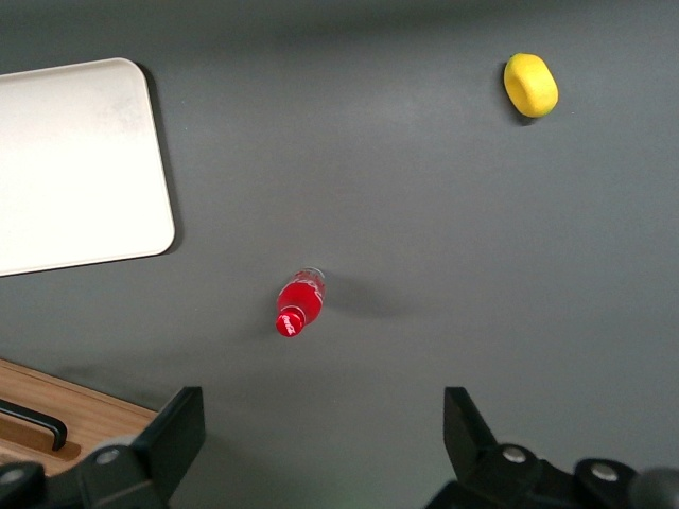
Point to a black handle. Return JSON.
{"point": [40, 418]}
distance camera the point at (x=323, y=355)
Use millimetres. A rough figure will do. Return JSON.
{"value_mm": 616}
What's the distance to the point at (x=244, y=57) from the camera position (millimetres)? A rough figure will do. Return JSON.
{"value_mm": 553}
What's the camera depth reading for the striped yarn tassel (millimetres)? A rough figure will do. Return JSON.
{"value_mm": null}
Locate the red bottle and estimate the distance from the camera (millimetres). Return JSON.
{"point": [297, 305], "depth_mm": 432}
